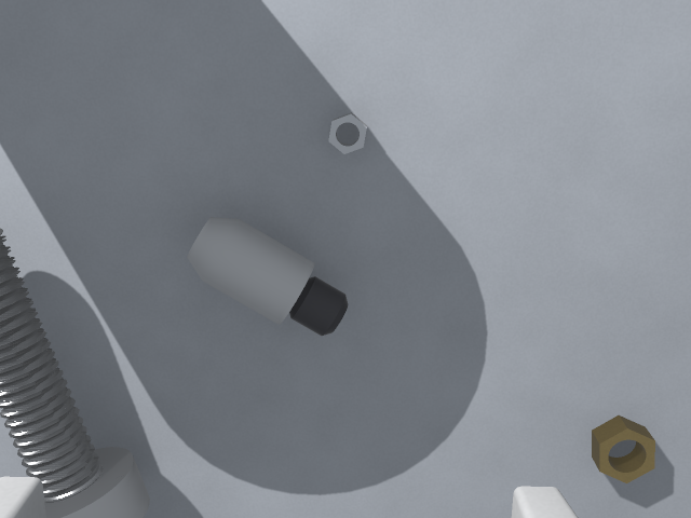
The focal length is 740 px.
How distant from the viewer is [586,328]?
8.68 inches

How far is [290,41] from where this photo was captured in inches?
7.89

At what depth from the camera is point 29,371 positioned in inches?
7.99

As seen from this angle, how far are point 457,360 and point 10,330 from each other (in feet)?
0.418

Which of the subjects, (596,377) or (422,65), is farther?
(596,377)

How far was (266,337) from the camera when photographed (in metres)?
0.225

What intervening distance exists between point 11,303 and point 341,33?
114 millimetres

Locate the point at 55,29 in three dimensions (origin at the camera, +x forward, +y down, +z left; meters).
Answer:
(0.201, -0.063, 0.079)

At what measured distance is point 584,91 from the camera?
7.94 inches

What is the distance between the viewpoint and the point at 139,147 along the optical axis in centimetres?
21.0

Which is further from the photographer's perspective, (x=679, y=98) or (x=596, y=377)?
(x=596, y=377)

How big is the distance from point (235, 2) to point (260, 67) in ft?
0.059

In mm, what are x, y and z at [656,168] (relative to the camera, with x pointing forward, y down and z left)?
(207, -25, -86)

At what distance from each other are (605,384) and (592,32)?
10.2 centimetres

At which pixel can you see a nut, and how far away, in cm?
(341, 145), 20.3 cm

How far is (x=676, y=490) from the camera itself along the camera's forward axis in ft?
0.769

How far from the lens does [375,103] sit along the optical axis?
0.670 ft

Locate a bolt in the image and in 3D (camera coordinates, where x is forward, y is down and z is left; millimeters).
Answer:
[35,385], at (204, 35, 86)
